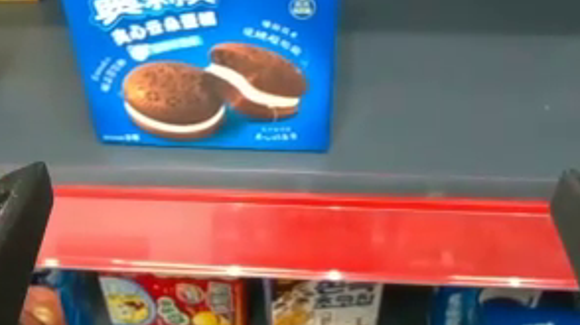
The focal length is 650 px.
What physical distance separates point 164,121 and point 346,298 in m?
0.364

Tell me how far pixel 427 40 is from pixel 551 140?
0.093 m

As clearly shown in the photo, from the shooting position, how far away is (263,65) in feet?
0.806

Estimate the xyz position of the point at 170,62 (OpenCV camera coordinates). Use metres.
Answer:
(-0.045, -0.038, 0.245)

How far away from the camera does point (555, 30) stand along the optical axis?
14.48 inches

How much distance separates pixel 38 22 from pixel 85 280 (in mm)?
354

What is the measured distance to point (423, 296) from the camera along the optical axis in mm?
697

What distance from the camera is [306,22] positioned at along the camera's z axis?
0.767 ft

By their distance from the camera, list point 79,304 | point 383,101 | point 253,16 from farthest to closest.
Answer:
point 79,304, point 383,101, point 253,16

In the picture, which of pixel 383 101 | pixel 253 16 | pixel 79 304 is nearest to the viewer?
pixel 253 16

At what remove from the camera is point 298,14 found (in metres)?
0.232

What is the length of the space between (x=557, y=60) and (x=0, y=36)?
291mm

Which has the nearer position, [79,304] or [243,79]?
[243,79]

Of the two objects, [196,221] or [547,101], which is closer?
[196,221]

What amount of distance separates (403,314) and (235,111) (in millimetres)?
484

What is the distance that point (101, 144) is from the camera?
275 millimetres

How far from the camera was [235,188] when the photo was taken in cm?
25.6

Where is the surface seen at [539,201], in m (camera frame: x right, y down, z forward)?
(0.097, 0.016, 0.258)

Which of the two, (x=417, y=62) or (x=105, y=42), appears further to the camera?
(x=417, y=62)

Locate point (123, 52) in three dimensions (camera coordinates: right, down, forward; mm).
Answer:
(-63, -41, 243)

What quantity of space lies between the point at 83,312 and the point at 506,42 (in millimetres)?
481

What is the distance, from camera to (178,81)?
0.250m

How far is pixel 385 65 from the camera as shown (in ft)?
1.098
